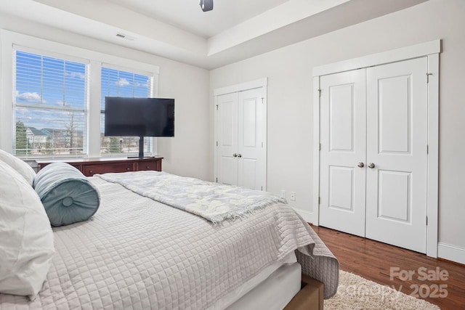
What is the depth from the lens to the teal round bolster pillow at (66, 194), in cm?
101.2
